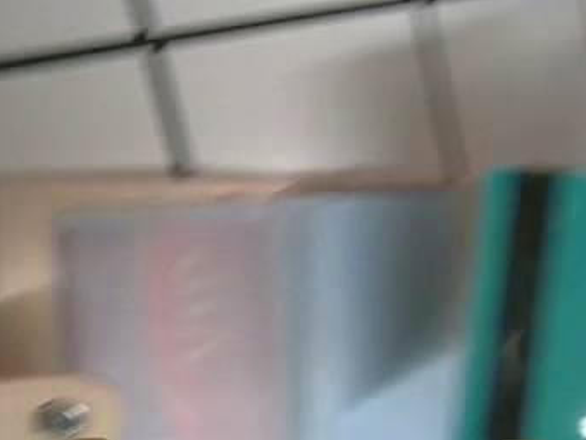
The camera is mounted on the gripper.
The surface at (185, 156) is 0.0 inches above the floor.
